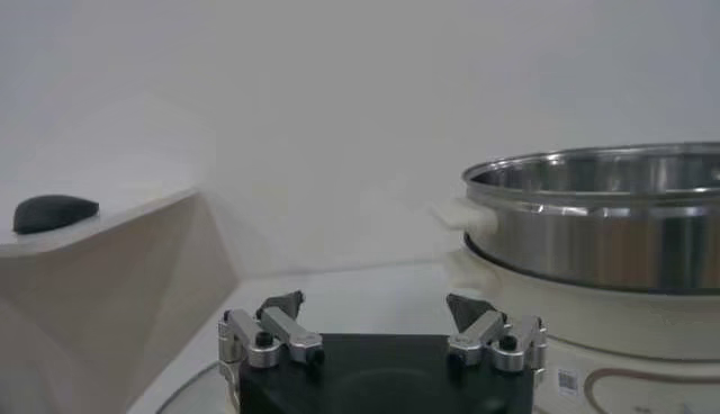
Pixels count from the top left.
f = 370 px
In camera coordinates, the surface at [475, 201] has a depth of 14.2 inches.
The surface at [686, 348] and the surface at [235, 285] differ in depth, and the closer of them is the surface at [686, 348].
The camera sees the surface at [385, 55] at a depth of 25.8 inches.
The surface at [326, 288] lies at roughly 26.9 inches from the camera.
